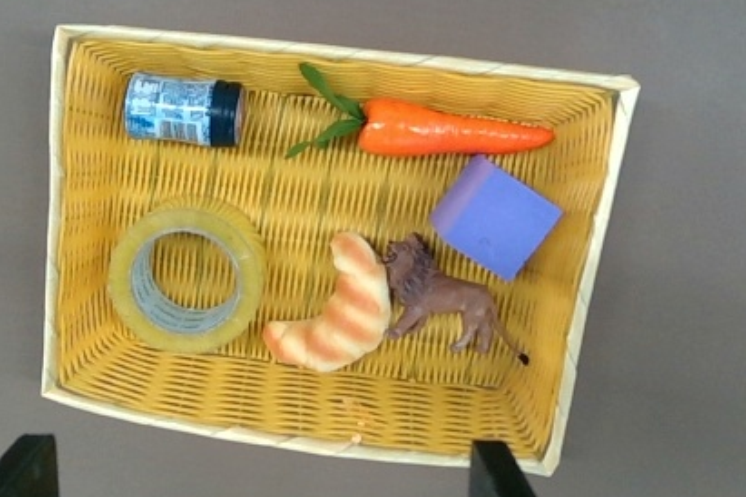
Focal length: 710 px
**Real-world size check: is the tape or the yellow basket at (411, 405) larger?**
The yellow basket.

**I need the yellow basket at (411, 405) at the tape. Do I move it left or right in the picture?**
Left.

**Looking through the camera, how would the croissant at (325, 341) have to move, left/right, up/down and forward/back, to end up at the yellow basket at (411, 405)? A rough figure will do.**
7 centimeters to the right, then 5 centimeters down, then 2 centimeters forward.

**In this photo, would you say the yellow basket at (411, 405) is down or up from the tape?**
Down.

